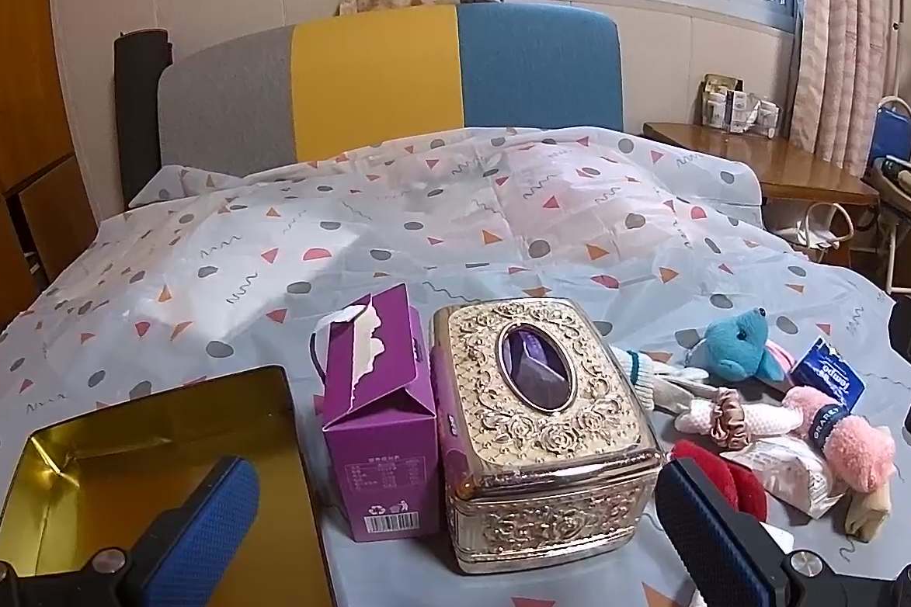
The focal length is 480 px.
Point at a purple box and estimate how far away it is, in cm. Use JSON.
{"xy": [380, 428], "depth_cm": 23.7}
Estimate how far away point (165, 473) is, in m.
0.340
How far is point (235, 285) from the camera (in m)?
0.563
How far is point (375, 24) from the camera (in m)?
0.916
